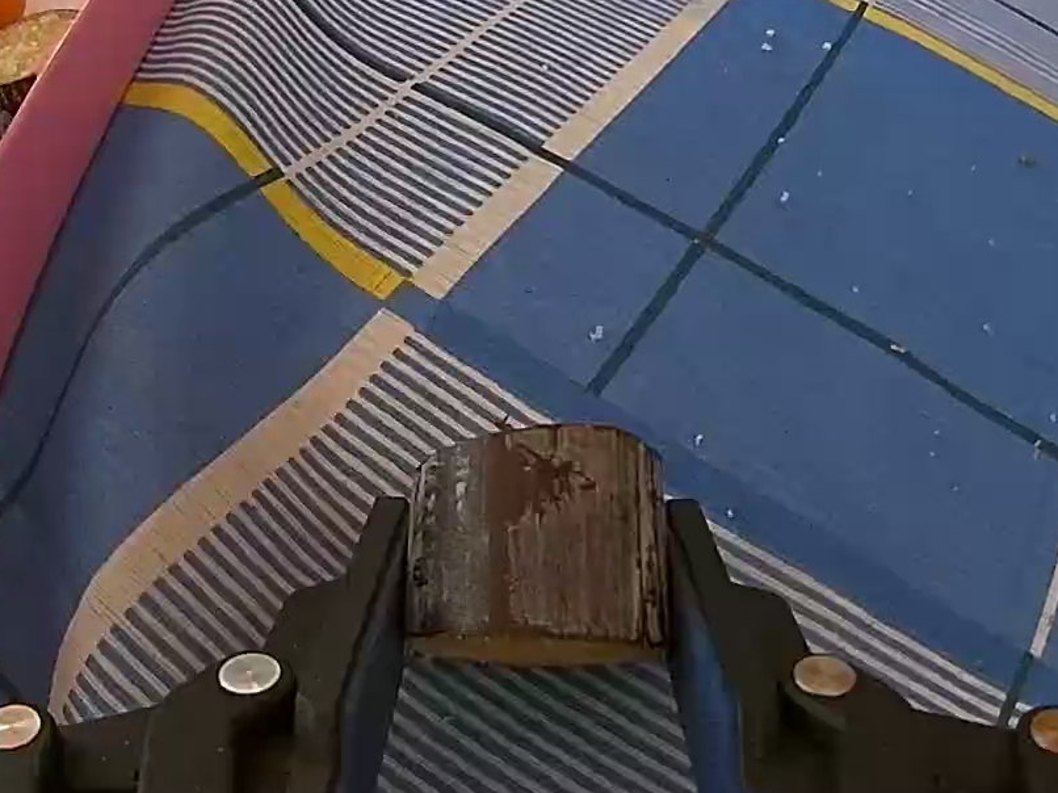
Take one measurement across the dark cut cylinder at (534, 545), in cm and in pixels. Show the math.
True size ≈ 3.4 cm
Edge pixels: (407, 545), (666, 545)
Size in the image = 666 - 407 = 259 px
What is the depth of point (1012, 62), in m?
0.206
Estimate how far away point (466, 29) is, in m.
0.197
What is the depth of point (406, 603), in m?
0.099
